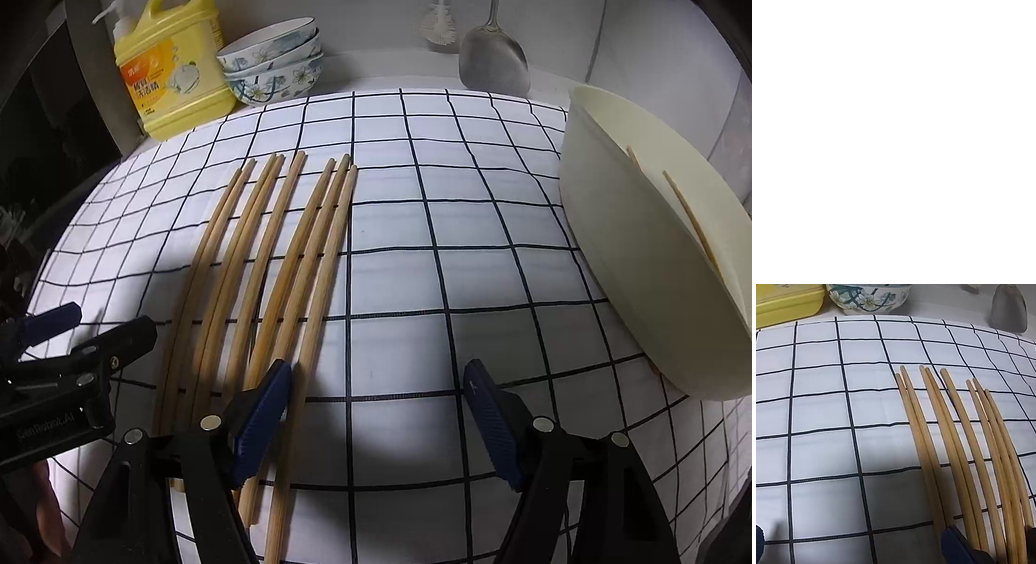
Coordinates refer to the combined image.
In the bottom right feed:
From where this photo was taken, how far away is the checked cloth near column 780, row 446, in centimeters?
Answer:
14.4 centimeters, roughly.
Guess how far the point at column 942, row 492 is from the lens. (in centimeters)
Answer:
About 14.5 centimeters from the camera.
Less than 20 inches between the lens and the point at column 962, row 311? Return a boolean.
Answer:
true
